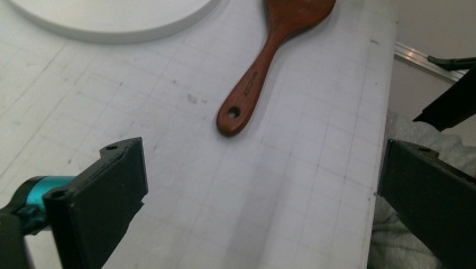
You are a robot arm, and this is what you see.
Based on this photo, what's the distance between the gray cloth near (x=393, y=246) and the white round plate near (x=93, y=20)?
approx. 0.371 m
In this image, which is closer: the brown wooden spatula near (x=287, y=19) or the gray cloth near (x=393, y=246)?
the brown wooden spatula
